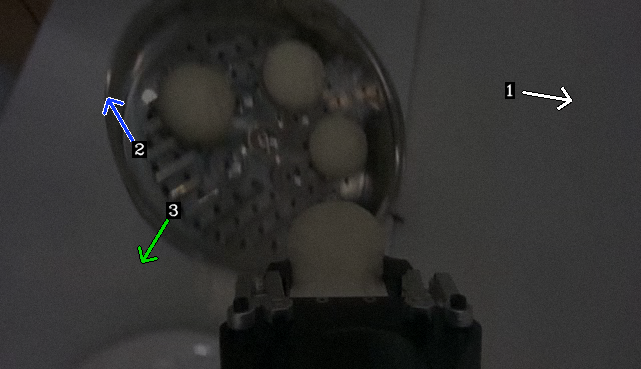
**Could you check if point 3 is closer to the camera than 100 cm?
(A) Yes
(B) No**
(A)

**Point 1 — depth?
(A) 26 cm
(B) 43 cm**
(B)

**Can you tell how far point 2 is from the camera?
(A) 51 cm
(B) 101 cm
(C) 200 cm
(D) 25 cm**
(D)

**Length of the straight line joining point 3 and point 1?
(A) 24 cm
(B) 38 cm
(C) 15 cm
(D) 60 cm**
(D)

